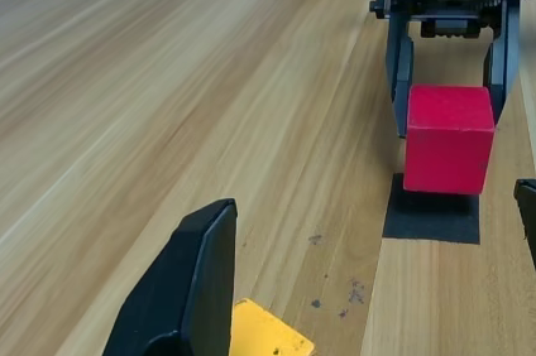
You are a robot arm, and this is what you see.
1. How wide is the red block at pixel (449, 126), for grasping purposes (millimeters)? Digits only.
40
2. Which sits closer to the camera, the yellow block at pixel (269, 351) or the red block at pixel (449, 126), in this frame?
yellow block
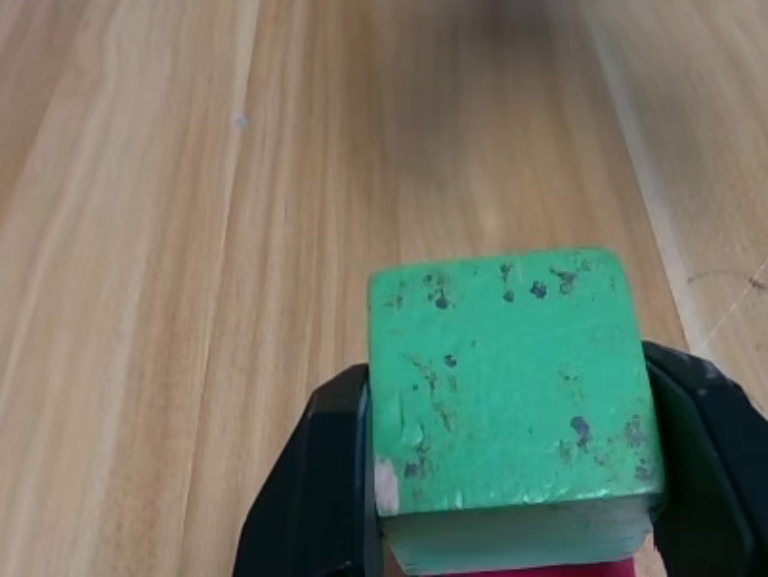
3. How wide is the green block at pixel (512, 413), for grasping purposes (millimeters)? Digits only.
38
